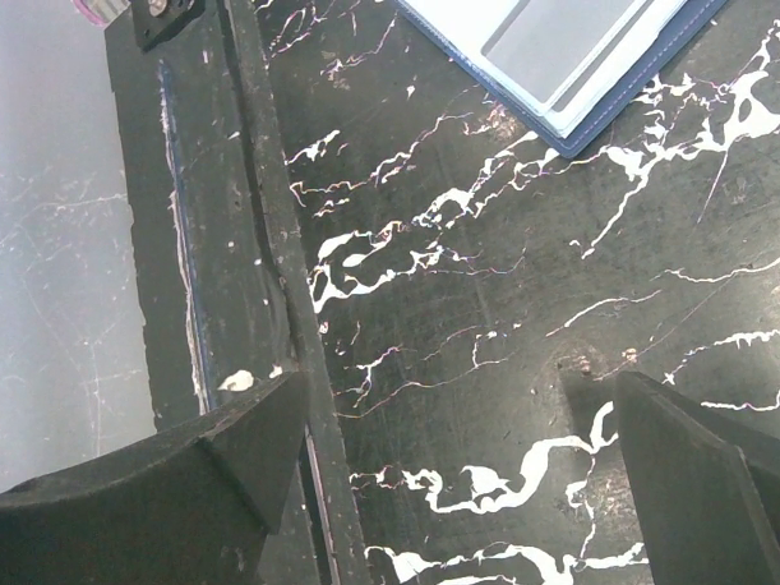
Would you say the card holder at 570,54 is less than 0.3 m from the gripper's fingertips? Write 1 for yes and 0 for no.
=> 1
